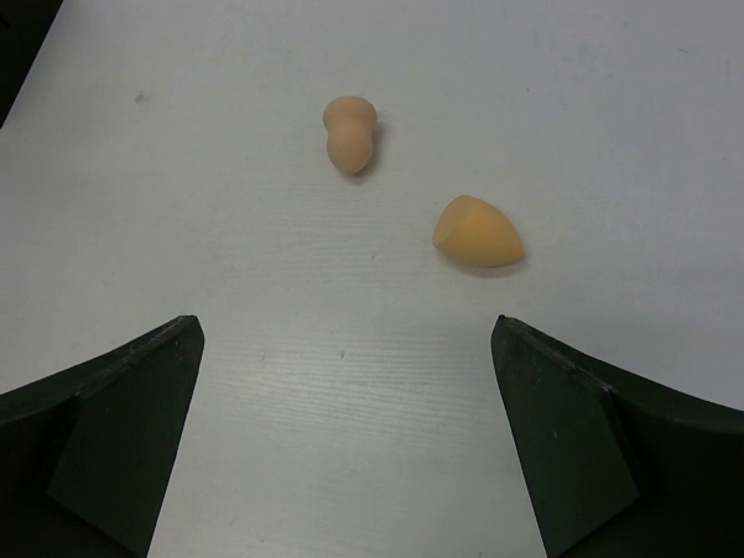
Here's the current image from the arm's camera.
Which way must the waisted peach sponge seen at column 350, row 133 move to reach the orange-peach teardrop sponge seen at column 478, row 231, left or right?
right
is the orange-peach teardrop sponge seen at column 478, row 231 down or up from the waisted peach sponge seen at column 350, row 133 in the frame
down
